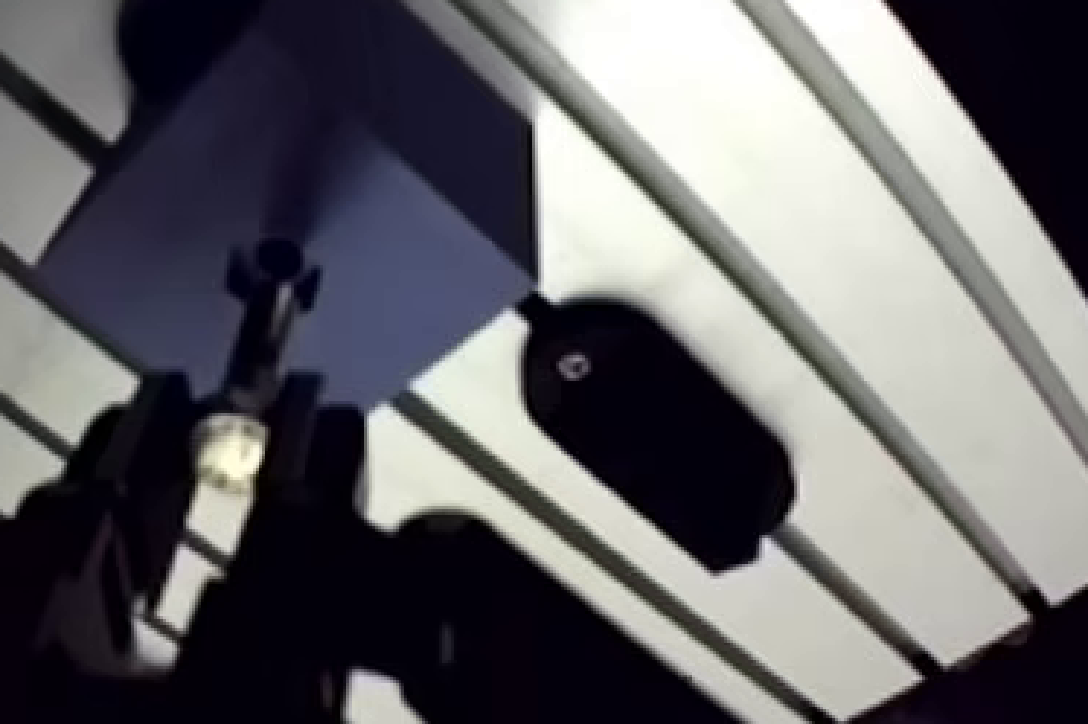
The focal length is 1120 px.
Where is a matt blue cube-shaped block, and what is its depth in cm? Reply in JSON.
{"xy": [327, 138], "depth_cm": 20.2}
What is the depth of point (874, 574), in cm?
35.7
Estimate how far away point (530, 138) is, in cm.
26.5
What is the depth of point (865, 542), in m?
0.35
